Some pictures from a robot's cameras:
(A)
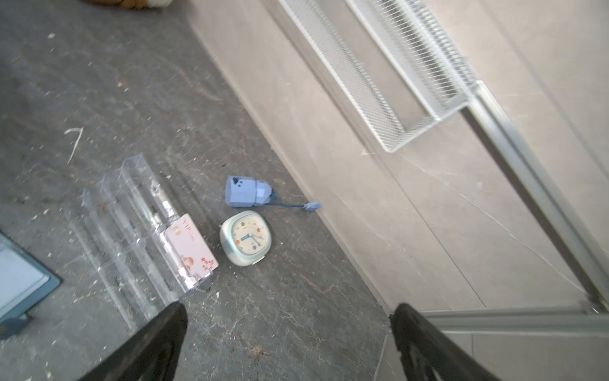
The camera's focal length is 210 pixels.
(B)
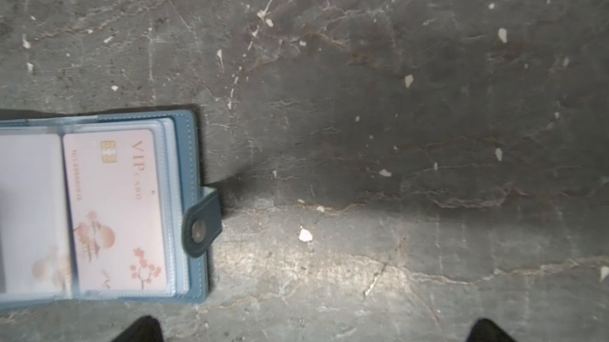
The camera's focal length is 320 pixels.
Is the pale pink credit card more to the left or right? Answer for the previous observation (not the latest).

left

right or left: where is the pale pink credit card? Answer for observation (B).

left

